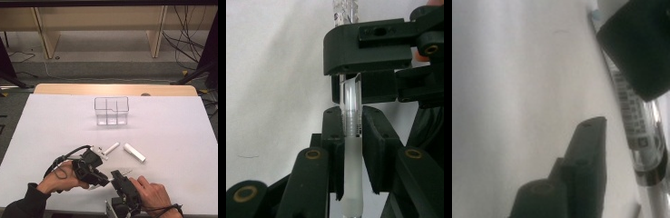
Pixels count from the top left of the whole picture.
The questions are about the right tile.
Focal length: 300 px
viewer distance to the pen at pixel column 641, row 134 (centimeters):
8.6
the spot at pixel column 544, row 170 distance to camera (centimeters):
14.5
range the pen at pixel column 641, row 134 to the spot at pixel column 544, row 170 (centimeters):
7.0
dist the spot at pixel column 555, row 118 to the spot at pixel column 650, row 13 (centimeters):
9.6
